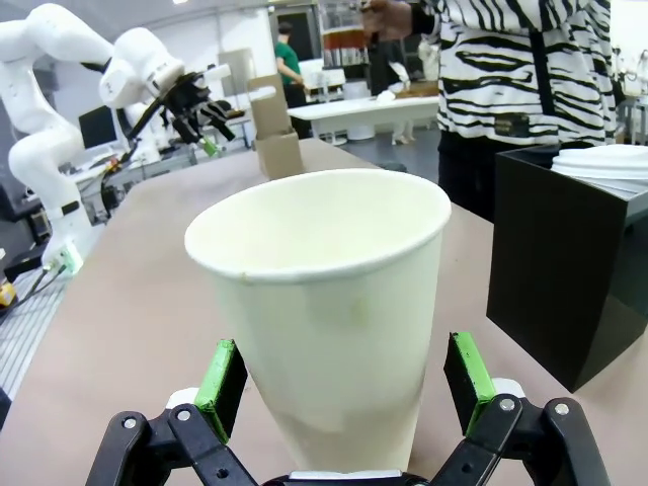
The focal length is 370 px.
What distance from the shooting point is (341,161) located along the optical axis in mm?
835

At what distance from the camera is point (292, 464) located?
20.1 cm

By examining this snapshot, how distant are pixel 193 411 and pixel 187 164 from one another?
7.887 ft

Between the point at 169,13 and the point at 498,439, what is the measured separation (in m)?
6.48

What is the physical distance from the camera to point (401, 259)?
9.2 centimetres

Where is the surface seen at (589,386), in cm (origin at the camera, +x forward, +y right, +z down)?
(20.2, 18.9, 9.6)

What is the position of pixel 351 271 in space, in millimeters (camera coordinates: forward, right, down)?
(87, 7, 5)

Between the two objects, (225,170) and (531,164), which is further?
(225,170)

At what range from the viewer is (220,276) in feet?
0.31

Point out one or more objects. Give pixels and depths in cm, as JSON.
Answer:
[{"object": "black box", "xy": [562, 253], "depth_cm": 19.6}, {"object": "cup", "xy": [328, 303], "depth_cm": 9.1}]

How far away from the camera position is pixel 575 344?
196mm

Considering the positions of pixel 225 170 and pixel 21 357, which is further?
pixel 225 170

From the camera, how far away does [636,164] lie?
165mm

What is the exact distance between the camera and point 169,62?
63.5 centimetres

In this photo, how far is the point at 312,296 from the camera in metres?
0.09

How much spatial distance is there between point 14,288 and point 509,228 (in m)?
1.27

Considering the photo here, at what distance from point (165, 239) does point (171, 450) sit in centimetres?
54.1

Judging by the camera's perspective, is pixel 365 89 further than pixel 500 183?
Yes
